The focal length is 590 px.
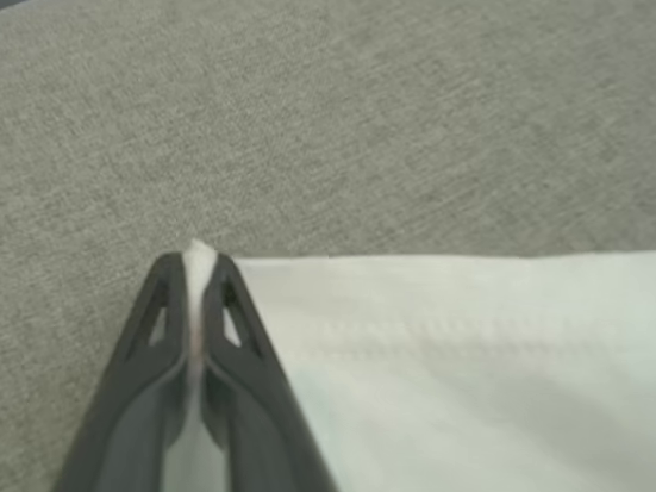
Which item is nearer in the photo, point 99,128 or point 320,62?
point 99,128

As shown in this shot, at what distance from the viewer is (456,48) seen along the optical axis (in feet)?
0.552

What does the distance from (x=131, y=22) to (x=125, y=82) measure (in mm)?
25

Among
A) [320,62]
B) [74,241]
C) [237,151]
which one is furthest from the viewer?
[320,62]

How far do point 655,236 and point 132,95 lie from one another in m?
0.124

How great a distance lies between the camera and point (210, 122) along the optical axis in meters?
0.139

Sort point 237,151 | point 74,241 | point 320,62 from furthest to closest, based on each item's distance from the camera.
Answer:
1. point 320,62
2. point 237,151
3. point 74,241

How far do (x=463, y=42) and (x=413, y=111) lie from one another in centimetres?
3.2

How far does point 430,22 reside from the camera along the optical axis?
0.172 m

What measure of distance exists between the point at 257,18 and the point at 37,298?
0.327 ft

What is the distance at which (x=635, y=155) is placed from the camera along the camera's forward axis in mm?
160

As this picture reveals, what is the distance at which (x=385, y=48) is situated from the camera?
0.163 m

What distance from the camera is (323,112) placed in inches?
5.79

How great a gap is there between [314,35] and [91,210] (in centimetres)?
8.1

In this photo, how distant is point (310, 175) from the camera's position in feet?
0.447

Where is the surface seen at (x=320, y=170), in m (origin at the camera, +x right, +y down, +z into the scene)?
(-0.002, -0.017, 0.138)

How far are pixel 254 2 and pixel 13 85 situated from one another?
2.84 inches

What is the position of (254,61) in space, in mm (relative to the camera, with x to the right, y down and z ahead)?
(-19, -49, 153)

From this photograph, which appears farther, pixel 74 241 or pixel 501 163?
pixel 501 163

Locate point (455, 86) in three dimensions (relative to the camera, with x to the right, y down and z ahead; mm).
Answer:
(31, -41, 160)

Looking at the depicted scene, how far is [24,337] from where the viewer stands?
0.338 feet

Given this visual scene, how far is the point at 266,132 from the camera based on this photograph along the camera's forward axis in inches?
5.54
